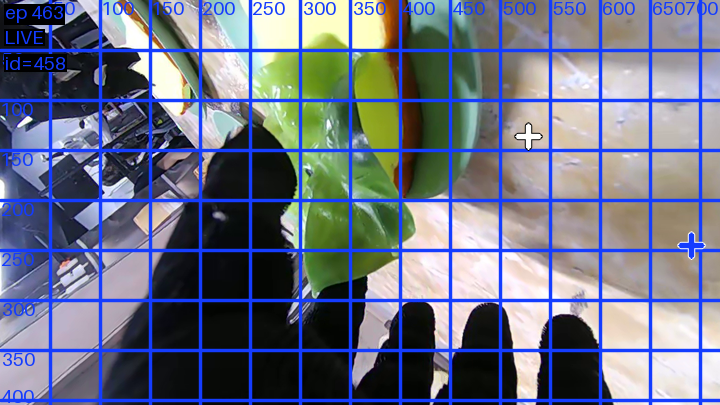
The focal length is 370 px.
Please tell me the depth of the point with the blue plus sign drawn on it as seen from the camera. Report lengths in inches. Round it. 5
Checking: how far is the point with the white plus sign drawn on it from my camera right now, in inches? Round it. 6
